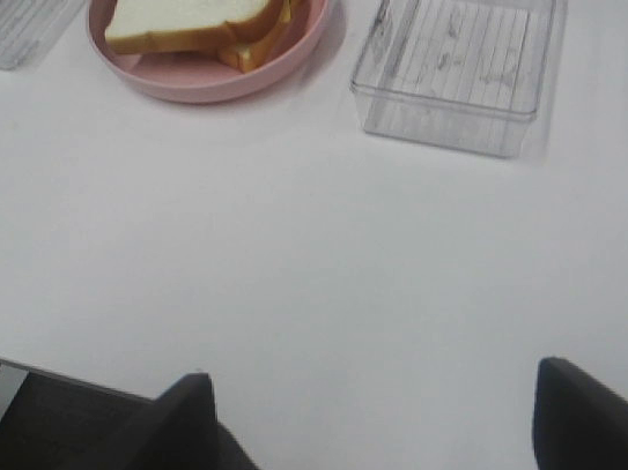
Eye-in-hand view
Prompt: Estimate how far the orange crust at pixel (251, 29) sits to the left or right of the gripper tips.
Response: Should be 8.0 centimeters to the left.

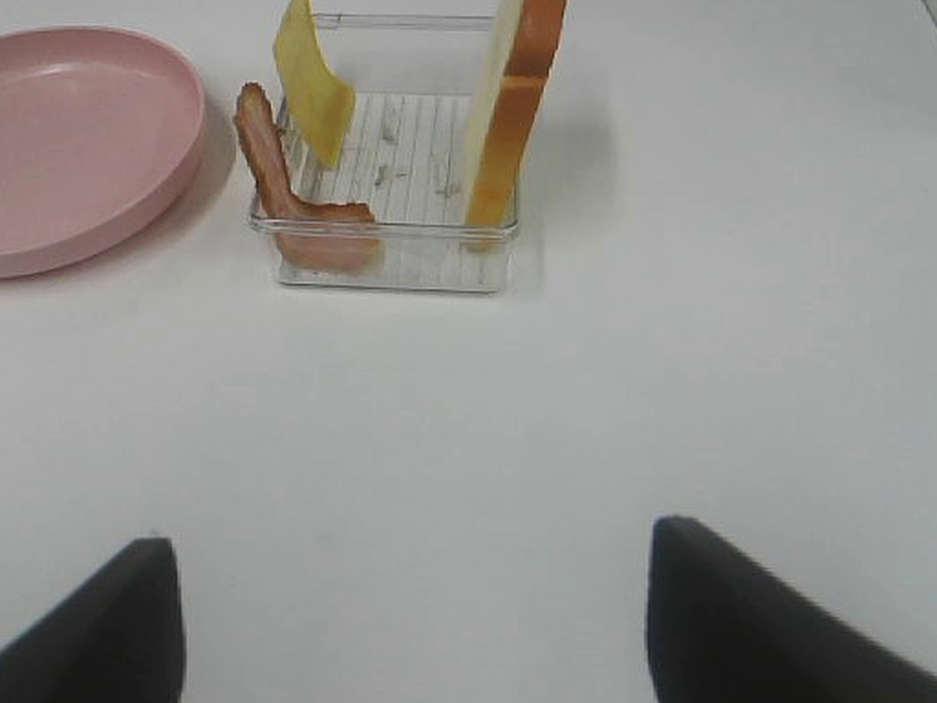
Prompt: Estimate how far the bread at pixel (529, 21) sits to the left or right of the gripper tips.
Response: Should be 6.2 centimeters to the right.

